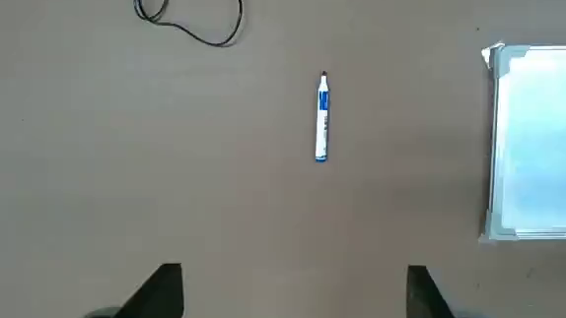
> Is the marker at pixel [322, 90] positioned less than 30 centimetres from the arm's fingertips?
No
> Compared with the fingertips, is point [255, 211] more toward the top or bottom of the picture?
Top
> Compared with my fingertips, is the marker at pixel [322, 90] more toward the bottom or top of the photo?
Top
